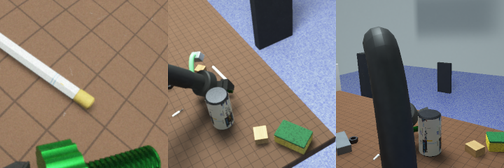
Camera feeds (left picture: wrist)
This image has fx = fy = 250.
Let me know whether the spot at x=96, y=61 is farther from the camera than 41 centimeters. No.
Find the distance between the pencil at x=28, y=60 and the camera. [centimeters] 16.3 centimeters.
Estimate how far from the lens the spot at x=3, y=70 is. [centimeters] 16.5 centimeters.
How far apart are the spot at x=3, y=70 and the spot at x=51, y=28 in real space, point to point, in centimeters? 5.0 centimeters.
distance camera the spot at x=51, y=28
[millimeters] 189 millimeters.
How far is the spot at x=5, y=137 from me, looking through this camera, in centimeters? 14.7 centimeters.
